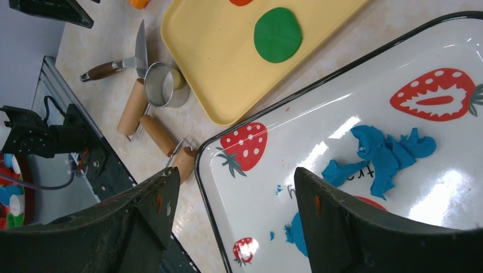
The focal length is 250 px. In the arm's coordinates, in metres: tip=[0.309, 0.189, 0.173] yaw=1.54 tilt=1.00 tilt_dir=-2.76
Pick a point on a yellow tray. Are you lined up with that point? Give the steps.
Yellow tray: at (207, 25)
Spot straight below the gripper: (309, 157)
Offset right in the image ≈ -0.148 m
Offset up in the image ≈ 0.185 m
Image right, in the arm's axes = (cos(yaw), sin(yaw)) = (cos(1.54), sin(1.54)) = (0.031, 1.000)
Image up, in the arm's axes = (-sin(yaw), cos(yaw)) = (-1.000, 0.031)
Move = offset right × image right + offset up × image up = -0.148 × (0.031, 1.000) + 0.185 × (-1.000, 0.031) = (-0.190, -0.142) m
Goal = tip + move = (0.309, 0.189) + (-0.190, -0.142) = (0.119, 0.047) m
Distance to move = √((-0.190)² + (-0.142)²) = 0.237 m
Lined up (within 0.02 m)? 0.237 ≥ 0.02, so no
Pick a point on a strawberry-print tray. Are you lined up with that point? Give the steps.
Strawberry-print tray: at (409, 86)
Spot straight below the gripper: (309, 157)
Offset right in the image ≈ 0.096 m
Offset up in the image ≈ 0.069 m
Image right, in the arm's axes = (cos(yaw), sin(yaw)) = (cos(1.54), sin(1.54)) = (0.031, 1.000)
Image up, in the arm's axes = (-sin(yaw), cos(yaw)) = (-1.000, 0.031)
Move = offset right × image right + offset up × image up = 0.096 × (0.031, 1.000) + 0.069 × (-1.000, 0.031) = (-0.066, 0.098) m
Goal = tip + move = (0.309, 0.189) + (-0.066, 0.098) = (0.243, 0.287) m
Distance to move = √((-0.066)² + 0.098²) = 0.118 m
Lined up (within 0.02 m)? 0.118 ≥ 0.02, so no
